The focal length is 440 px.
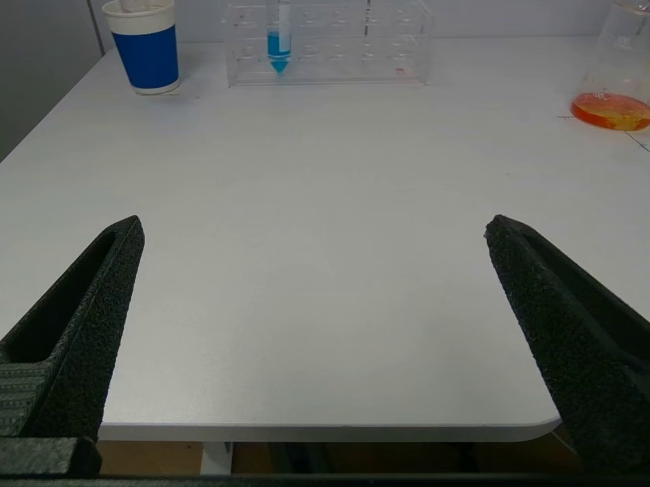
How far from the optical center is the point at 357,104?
484 millimetres

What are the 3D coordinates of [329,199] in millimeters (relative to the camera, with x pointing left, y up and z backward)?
(-3, 35, -349)

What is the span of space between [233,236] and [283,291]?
6.6 cm

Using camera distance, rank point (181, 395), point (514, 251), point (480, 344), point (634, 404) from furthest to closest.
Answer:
point (480, 344) > point (181, 395) > point (514, 251) > point (634, 404)

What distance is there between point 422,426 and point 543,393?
0.066m

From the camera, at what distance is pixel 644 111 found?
0.433 metres

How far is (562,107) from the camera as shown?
0.485 metres

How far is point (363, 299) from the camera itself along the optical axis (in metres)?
0.273

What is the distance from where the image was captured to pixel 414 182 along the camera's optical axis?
0.369 meters

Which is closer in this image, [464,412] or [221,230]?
[464,412]

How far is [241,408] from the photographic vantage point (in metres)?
0.217

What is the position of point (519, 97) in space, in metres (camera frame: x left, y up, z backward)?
(-0.214, 0.162, -0.503)

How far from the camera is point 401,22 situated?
655mm

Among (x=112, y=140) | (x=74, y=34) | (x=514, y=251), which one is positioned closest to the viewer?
(x=514, y=251)

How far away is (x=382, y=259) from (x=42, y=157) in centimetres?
33.4

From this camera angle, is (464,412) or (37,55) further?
(37,55)

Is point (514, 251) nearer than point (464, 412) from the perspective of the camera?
Yes

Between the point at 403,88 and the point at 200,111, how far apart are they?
23.6 centimetres

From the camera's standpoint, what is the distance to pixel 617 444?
0.077m

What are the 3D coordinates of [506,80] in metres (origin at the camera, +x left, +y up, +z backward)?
(-0.215, 0.195, -0.542)

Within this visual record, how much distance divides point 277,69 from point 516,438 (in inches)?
18.02

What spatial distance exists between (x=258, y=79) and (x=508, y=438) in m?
0.462

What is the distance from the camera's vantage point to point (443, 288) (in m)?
0.282
